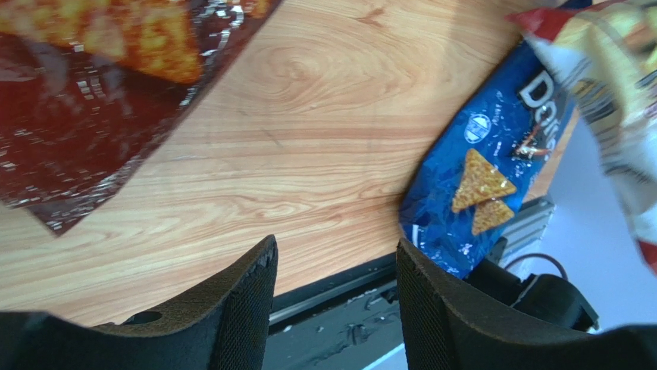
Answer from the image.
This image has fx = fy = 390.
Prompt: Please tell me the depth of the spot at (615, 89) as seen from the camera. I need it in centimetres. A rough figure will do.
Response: 26 cm

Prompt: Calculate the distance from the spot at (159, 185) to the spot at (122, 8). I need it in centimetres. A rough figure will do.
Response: 10 cm

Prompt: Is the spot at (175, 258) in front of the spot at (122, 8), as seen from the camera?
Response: No

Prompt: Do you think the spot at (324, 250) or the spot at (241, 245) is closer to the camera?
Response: The spot at (241, 245)

